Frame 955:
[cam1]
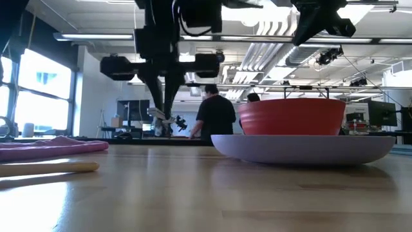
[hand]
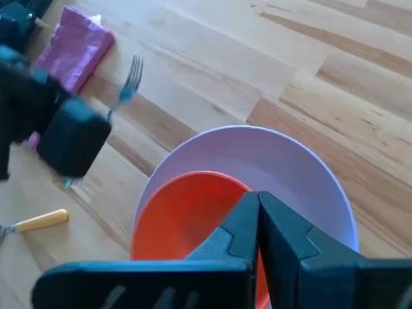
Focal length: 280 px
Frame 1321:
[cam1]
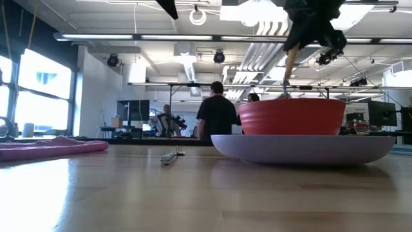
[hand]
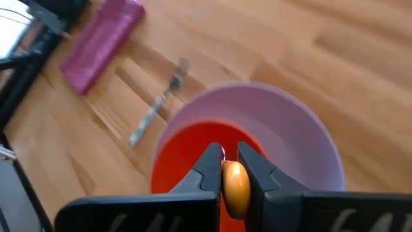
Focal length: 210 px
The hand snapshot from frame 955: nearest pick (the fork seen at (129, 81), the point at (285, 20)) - The point at (285, 20).
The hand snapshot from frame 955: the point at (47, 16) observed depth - 572 millimeters.
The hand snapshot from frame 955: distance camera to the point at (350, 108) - 307 millimeters.
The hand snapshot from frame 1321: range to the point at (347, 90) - 269 millimeters.
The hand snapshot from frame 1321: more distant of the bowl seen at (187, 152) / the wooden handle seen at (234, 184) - The bowl.
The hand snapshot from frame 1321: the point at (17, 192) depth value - 481 millimeters.
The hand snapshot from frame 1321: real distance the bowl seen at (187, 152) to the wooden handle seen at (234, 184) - 196 millimeters.
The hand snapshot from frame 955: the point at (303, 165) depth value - 303 millimeters.
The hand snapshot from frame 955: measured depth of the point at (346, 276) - 38 millimeters.
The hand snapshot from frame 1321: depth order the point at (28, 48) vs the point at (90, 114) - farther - The point at (28, 48).
